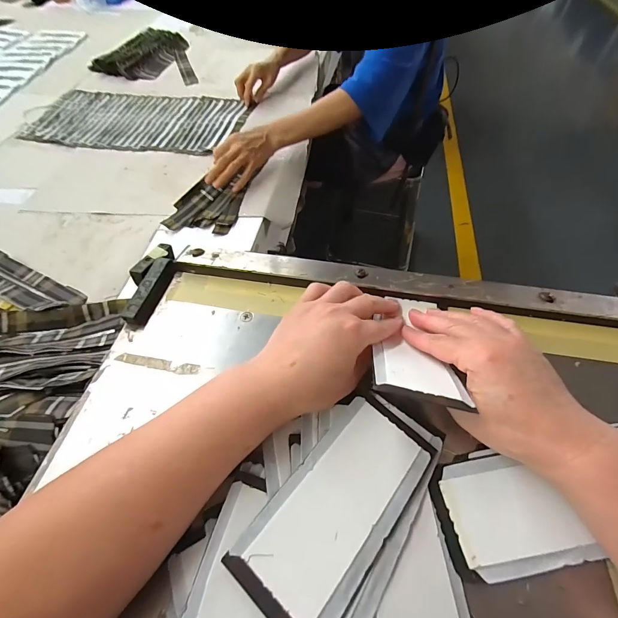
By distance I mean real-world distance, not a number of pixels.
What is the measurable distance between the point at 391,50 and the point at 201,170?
453mm

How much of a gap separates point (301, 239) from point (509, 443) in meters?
1.404

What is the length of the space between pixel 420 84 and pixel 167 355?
0.929m

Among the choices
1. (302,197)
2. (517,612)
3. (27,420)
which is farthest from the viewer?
(302,197)

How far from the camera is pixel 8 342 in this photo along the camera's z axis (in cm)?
47.3

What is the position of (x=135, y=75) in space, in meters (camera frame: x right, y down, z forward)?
(-0.529, -0.712, 1.035)

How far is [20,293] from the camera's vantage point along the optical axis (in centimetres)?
54.1

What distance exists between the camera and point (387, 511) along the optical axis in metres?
0.224

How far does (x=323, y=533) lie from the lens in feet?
0.698

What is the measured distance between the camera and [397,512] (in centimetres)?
22.6

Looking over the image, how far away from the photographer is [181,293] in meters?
0.365

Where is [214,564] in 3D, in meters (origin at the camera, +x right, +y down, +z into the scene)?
(-0.057, 0.154, 0.205)

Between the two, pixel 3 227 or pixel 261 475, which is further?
pixel 3 227

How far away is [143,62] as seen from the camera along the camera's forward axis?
1.052m

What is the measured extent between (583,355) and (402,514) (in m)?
0.223

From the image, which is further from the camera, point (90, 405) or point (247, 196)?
point (247, 196)

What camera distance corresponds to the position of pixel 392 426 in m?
0.259

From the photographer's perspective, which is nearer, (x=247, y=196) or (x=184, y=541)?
(x=184, y=541)

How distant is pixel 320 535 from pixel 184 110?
0.996 m

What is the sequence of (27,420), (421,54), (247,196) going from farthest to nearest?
(421,54), (247,196), (27,420)

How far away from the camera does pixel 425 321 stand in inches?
12.27

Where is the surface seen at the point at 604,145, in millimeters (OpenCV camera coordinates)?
(1270, -704, 1457)

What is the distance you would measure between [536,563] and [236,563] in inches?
7.51
